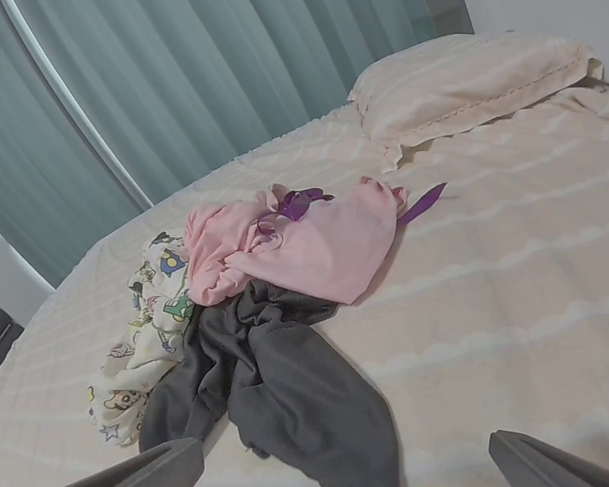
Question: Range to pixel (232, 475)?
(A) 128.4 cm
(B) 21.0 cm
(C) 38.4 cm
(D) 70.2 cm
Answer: B

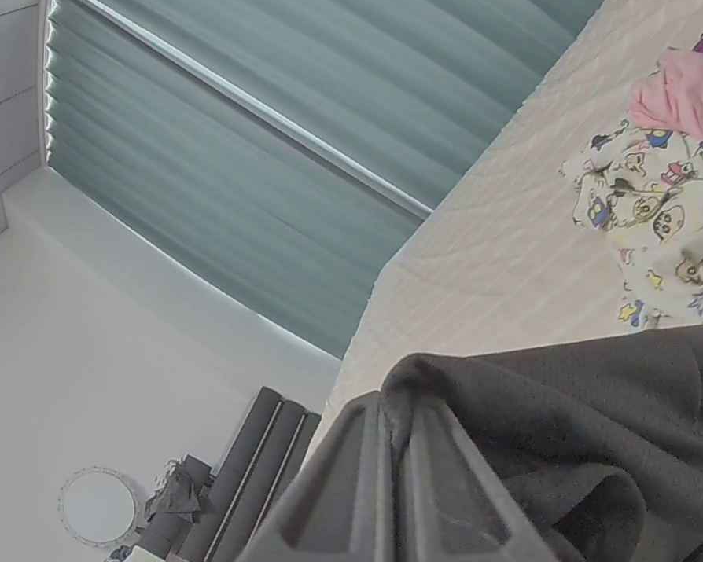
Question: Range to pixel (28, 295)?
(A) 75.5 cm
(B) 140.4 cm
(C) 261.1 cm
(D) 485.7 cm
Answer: C

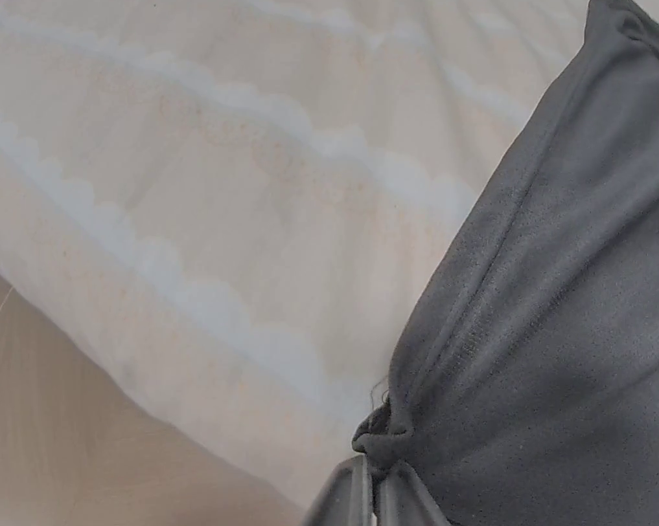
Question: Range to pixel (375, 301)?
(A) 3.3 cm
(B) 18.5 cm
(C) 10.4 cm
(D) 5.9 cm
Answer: C

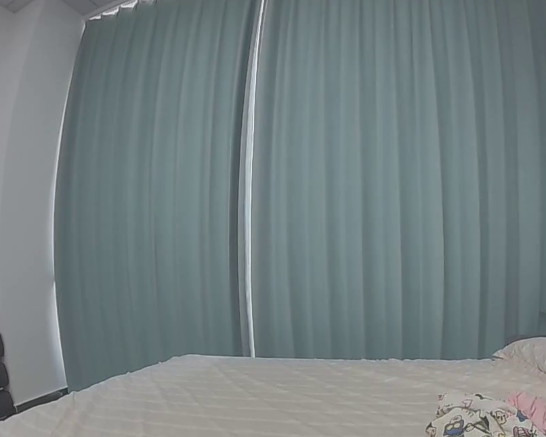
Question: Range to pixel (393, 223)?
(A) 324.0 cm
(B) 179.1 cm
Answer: B

